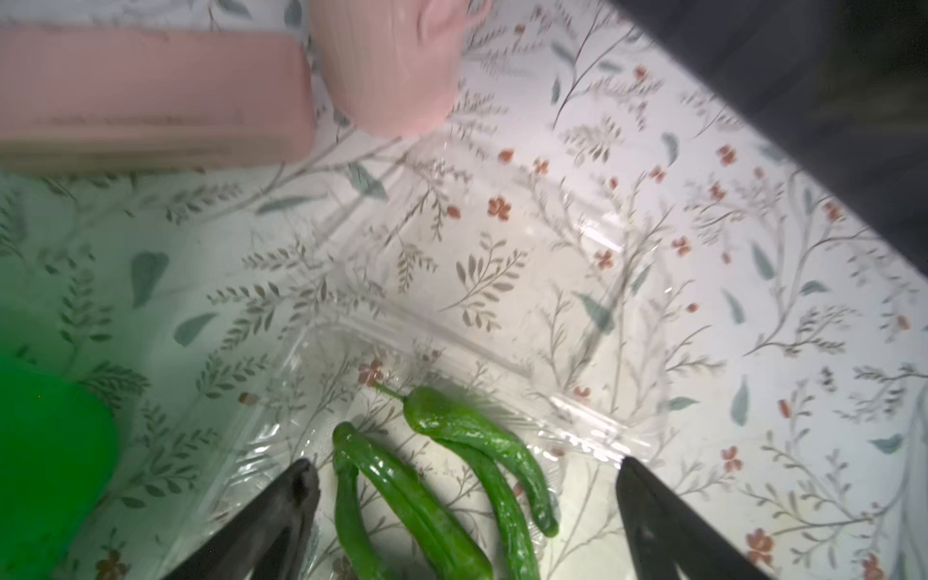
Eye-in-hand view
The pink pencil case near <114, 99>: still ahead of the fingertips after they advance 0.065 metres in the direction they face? yes
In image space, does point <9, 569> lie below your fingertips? Yes.
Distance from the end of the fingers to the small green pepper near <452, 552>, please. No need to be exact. 0.09 metres.
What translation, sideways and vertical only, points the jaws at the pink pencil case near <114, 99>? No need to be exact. Shift it 0.18 metres to the left and 0.09 metres up.
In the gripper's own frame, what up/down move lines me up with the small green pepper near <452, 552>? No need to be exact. For the arm to point straight at the small green pepper near <452, 552>, its up/down shift in the gripper frame is 0.09 metres down.
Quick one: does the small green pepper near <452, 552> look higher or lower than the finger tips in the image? The small green pepper near <452, 552> is lower in the image.
